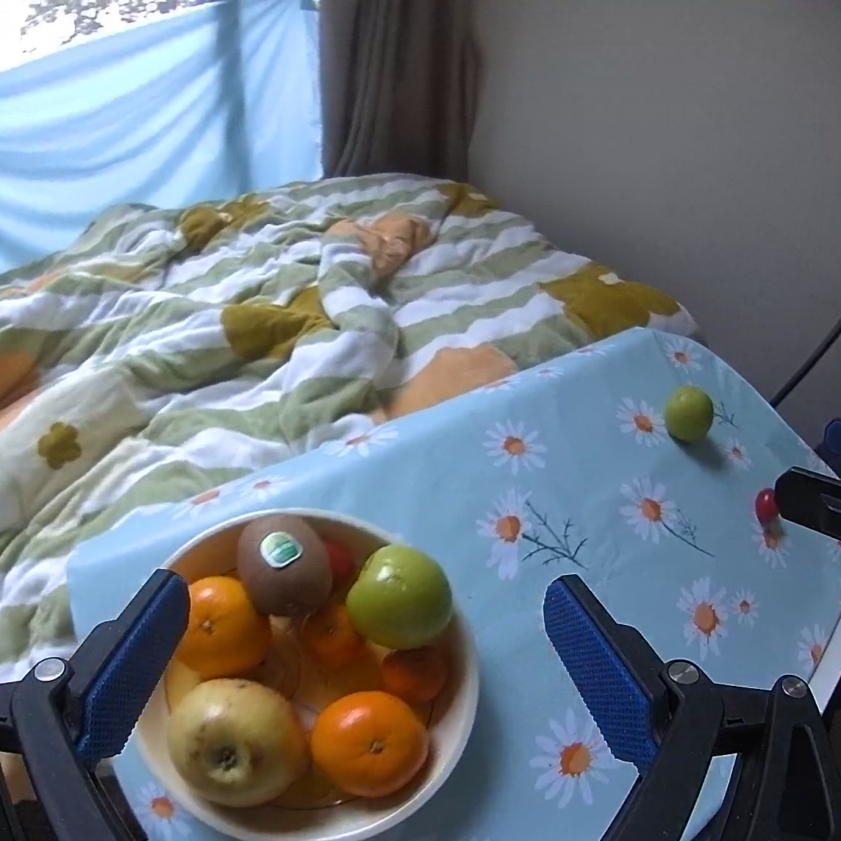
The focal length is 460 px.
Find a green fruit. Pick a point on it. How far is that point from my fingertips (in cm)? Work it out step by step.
Where the fingertips would meet: at (368, 568), depth ≈ 13.1 cm
Green fruit: at (398, 598), depth ≈ 20.9 cm
Forward = object depth - fingertip depth = 20.9 - 13.1 = 7.8 cm
Right of the fingertips ≈ 1.5 cm
Down from the fingertips ≈ 3.7 cm
Straight-line distance = √(forward² + right² + down²) = √(7.8² + 1.5² + 3.7²) = 8.8 cm
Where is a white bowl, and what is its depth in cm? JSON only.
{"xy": [280, 828], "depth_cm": 16.9}
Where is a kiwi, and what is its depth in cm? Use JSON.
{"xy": [284, 569], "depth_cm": 22.2}
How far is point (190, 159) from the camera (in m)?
1.074
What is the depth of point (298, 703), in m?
0.230
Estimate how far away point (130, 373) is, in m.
0.587
